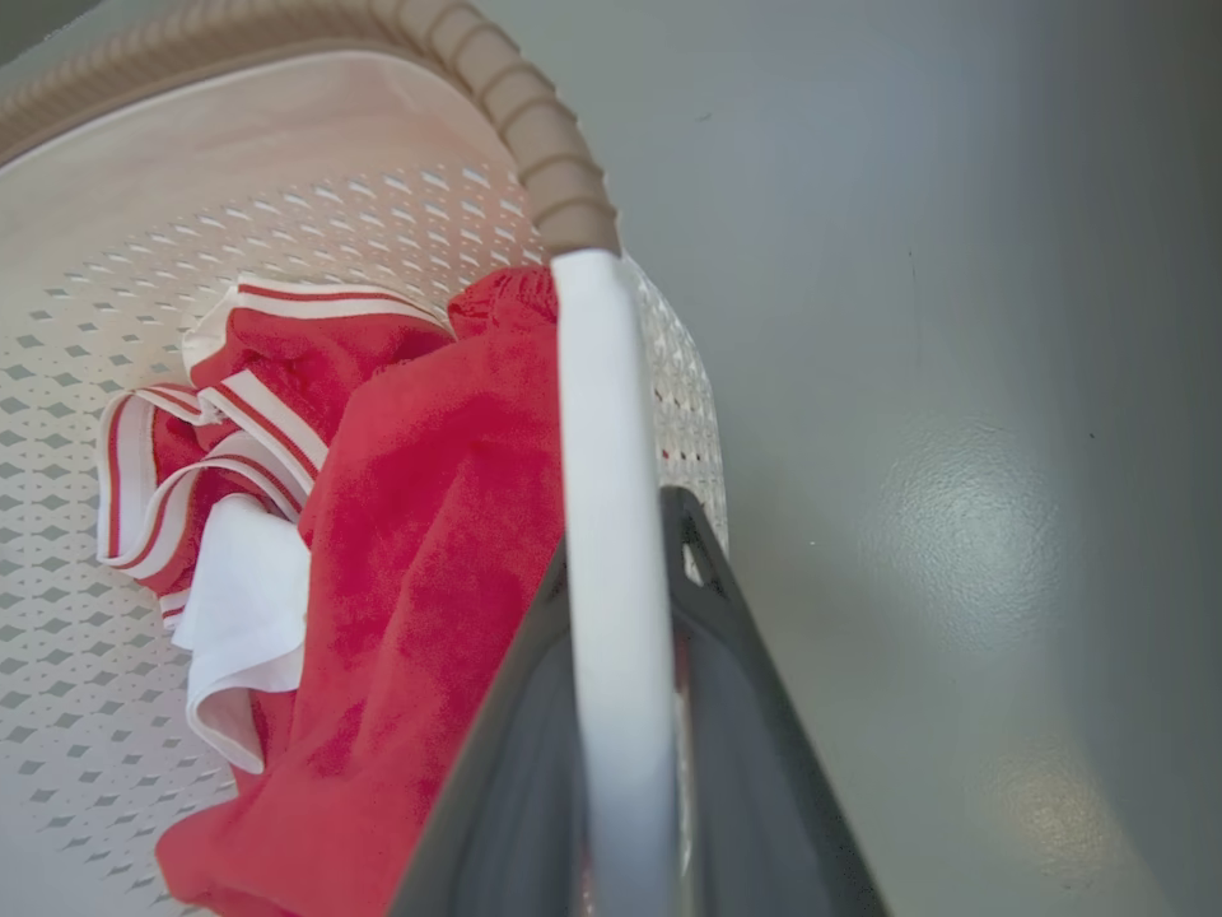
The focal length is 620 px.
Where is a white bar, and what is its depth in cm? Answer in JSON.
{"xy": [609, 466], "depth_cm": 7.1}
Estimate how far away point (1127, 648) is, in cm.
18.6
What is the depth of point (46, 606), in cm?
22.4
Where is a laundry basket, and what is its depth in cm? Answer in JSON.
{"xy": [332, 142], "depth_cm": 15.1}
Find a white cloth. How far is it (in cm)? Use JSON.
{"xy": [241, 628], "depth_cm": 20.3}
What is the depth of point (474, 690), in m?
0.12
